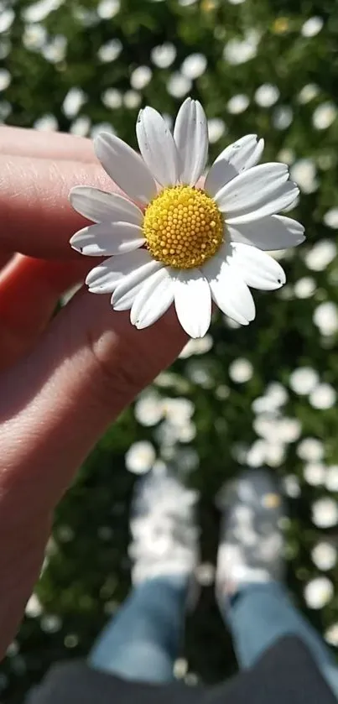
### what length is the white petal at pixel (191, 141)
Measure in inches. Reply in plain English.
Taking its longest dimension, the white petal at pixel (191, 141) measures about 0.5 in.

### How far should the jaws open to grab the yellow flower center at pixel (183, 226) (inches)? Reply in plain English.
To fit around the yellow flower center at pixel (183, 226), the fingers should spread 0.5 in.

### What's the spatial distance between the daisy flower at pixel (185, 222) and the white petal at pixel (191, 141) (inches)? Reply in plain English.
The 3D distance between the daisy flower at pixel (185, 222) and the white petal at pixel (191, 141) comes to 0.5 in.

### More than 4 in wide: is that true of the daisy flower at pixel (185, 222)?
No

